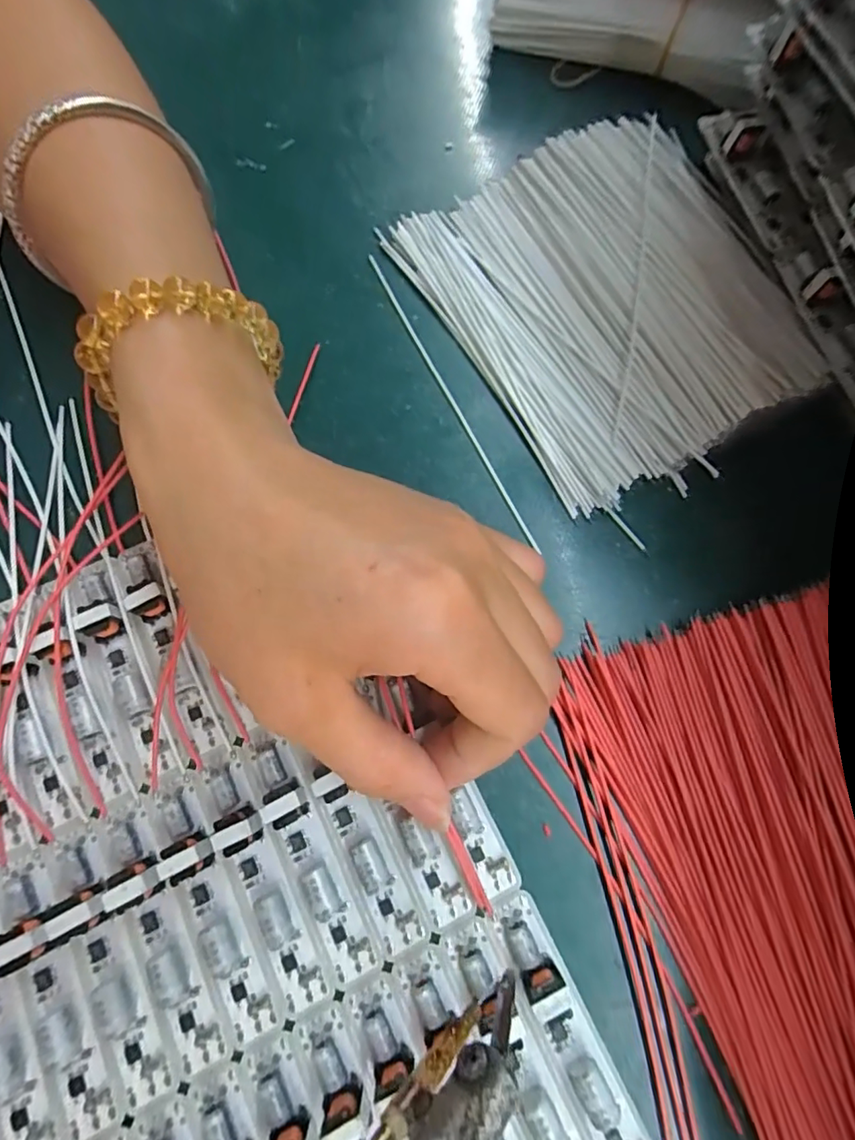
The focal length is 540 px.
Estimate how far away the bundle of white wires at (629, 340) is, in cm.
20.4
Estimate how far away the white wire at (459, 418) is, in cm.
20.5
